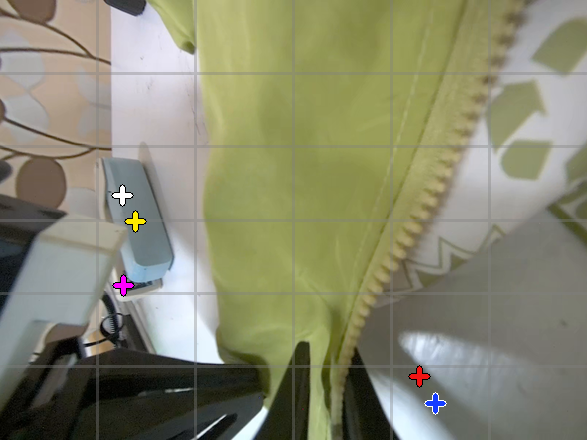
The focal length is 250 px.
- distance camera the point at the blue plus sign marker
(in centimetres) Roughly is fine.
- The distance from the camera to the point at the blue plus sign marker comes out to 8 centimetres.
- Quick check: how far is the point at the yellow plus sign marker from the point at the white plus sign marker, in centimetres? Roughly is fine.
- Measured in 3D, the distance from the point at the yellow plus sign marker to the point at the white plus sign marker is 3 centimetres.
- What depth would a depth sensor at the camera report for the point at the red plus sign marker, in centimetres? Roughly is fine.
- As far as I can tell, the point at the red plus sign marker is 9 centimetres from the camera.
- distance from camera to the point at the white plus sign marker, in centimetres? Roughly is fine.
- The distance from the camera to the point at the white plus sign marker comes out to 28 centimetres.
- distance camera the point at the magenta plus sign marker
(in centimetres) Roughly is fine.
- The depth of the point at the magenta plus sign marker is 28 centimetres.
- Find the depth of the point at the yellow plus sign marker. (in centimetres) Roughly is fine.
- The point at the yellow plus sign marker sits 27 centimetres from the camera.
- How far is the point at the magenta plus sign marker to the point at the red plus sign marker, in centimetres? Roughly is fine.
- Measured point to point, the point at the magenta plus sign marker and the point at the red plus sign marker are 29 centimetres apart.
